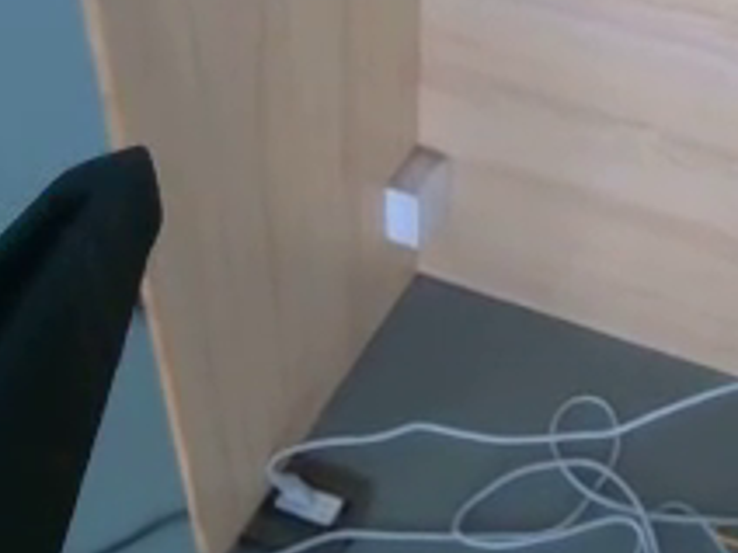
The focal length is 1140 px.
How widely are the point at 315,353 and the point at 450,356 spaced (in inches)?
8.02

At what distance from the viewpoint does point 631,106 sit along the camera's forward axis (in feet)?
3.863

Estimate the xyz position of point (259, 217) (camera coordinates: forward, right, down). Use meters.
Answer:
(1.024, -0.094, -0.053)

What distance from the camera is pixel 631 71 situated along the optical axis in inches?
45.34

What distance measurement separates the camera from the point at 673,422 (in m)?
1.314

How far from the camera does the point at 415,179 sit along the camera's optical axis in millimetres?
1296

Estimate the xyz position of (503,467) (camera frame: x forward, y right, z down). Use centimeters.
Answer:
(129.9, 15.5, 21.7)

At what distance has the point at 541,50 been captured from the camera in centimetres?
118.4

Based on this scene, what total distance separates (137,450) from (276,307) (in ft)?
1.054

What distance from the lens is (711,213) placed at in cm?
122.3

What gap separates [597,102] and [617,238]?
7.30 inches

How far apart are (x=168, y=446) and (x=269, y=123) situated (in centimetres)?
51.3

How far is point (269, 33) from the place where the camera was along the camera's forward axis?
0.916 metres

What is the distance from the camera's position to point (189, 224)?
906 millimetres

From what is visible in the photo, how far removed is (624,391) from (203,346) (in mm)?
564

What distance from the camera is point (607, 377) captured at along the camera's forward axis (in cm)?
135.9

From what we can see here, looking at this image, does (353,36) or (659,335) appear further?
(659,335)

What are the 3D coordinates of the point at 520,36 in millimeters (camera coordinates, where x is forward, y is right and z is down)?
(1184, 161, -254)

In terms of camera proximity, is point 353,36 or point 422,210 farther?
point 422,210

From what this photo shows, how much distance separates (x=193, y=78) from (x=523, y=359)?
2.245ft
